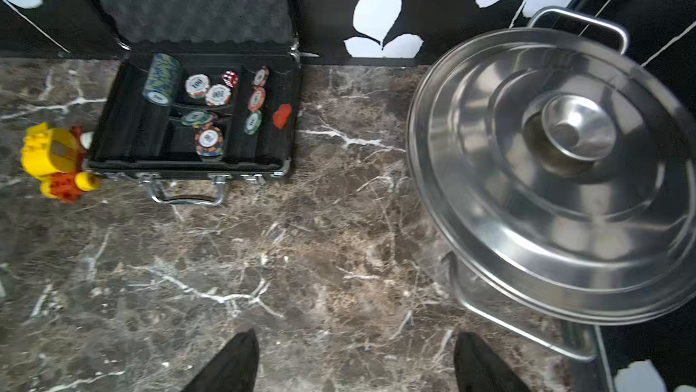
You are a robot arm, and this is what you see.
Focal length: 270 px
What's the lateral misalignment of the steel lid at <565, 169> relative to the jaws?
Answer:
Right: 17.1 centimetres
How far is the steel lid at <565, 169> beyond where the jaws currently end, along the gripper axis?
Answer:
Approx. 14.2 centimetres
